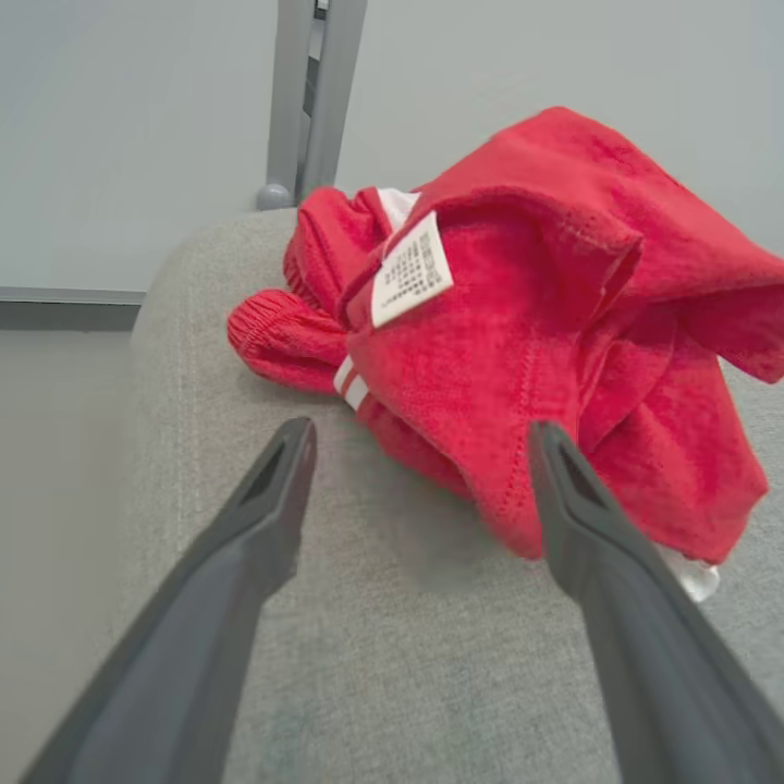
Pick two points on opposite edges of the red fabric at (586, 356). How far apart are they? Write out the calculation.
True size ≈ 21.1 cm
Opposite edges: (356, 197), (766, 481)
Size in the image = √((766 - 356)² + (481 - 197)²) = 499 px
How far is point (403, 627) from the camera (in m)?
0.18
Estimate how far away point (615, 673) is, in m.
0.07
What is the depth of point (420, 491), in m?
0.21
